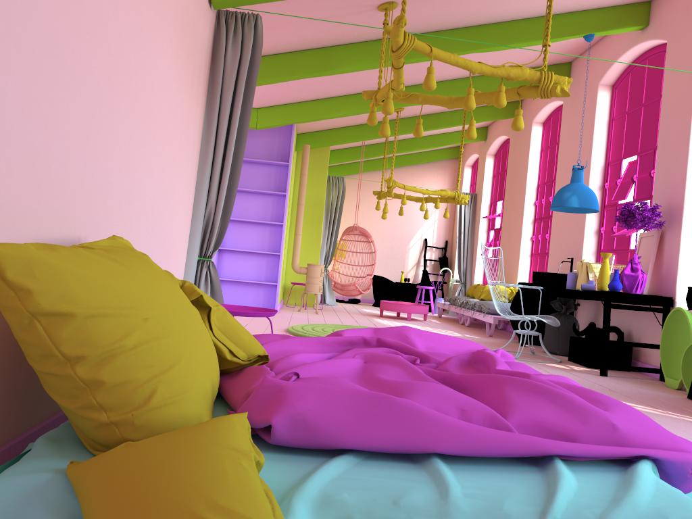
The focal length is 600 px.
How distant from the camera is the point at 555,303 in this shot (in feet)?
23.9

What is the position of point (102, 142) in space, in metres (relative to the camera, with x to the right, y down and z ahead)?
(-1.03, -0.52, 2.55)

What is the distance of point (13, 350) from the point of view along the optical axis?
1.93 metres

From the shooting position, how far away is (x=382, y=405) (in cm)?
179

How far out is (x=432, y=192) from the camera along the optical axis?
10.2 metres

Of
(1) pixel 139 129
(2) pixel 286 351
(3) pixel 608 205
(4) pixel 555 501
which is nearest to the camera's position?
(4) pixel 555 501

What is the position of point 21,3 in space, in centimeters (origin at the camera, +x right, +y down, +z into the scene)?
(-96, -78, 177)

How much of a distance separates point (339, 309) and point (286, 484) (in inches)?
395

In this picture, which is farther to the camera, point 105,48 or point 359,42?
point 359,42

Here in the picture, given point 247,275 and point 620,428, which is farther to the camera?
point 247,275

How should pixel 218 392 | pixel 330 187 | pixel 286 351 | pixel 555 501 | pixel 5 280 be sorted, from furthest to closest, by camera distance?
pixel 330 187 → pixel 286 351 → pixel 218 392 → pixel 555 501 → pixel 5 280

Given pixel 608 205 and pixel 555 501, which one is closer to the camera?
pixel 555 501

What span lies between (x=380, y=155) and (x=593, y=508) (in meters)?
11.5

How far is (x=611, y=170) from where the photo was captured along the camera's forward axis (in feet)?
25.4

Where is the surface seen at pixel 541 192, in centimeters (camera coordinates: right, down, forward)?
(327, -124, 1002)

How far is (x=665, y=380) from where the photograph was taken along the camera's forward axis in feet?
17.9

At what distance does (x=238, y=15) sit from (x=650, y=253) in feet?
15.0

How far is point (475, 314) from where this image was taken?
31.5ft

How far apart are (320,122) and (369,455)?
8695 mm

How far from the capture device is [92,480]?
134 centimetres

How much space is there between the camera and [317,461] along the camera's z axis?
1711 mm

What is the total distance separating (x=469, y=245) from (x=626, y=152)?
5759 mm
